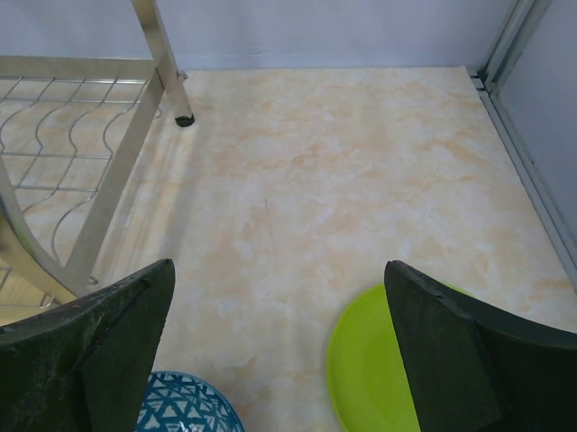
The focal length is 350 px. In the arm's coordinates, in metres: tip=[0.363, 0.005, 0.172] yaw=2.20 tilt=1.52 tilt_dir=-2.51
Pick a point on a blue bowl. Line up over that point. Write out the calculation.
Blue bowl: pixel (181, 402)
Going straight down, the gripper lands at: (286, 367)
Error right in the picture ≈ -0.070 m
Error up in the picture ≈ -0.030 m
Picture right, in the arm's axes = (cos(yaw), sin(yaw)) = (cos(2.20), sin(2.20)) = (-0.589, 0.808)
Picture up, in the arm's axes = (-sin(yaw), cos(yaw)) = (-0.808, -0.589)
Move = error right × picture right + error up × picture up = -0.070 × (-0.589, 0.808) + (-0.030) × (-0.808, -0.589) = (0.065, -0.039) m
New position = tip + move = (0.363, 0.005) + (0.065, -0.039) = (0.428, -0.034) m
Distance to move = √(0.065² + (-0.039)²) = 0.076 m
Lined up to begin with (within 0.02 m)? 0.076 ≥ 0.02, so no
